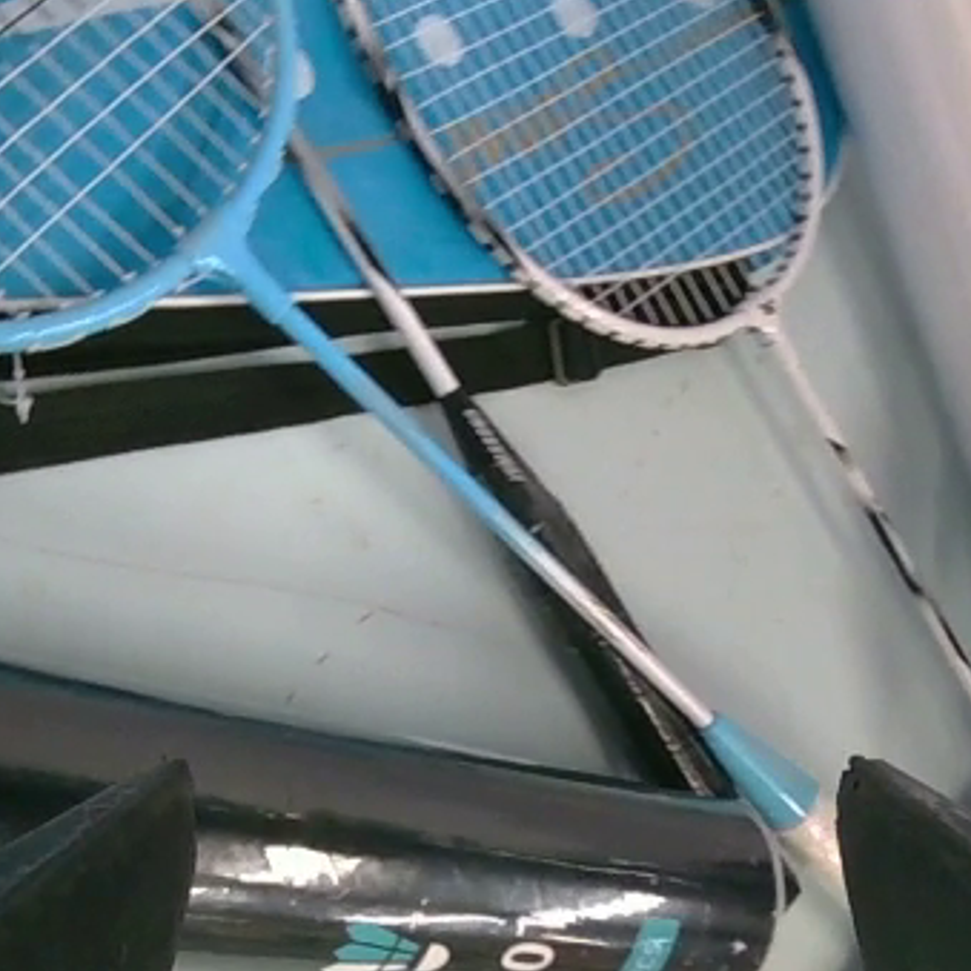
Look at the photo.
### If the gripper swept sideways toward the racket handle at 671,757, which of its sides, left or right, would the gripper reach first, as seen from the camera?
left

### Which half of the picture would contain the white tube at 906,21, right or left, after a flip that keeps the top and bottom edges where they are?
left

### Reading the image from its left edge, does the white tube at 906,21 come later than the racket handle at 671,757?
yes

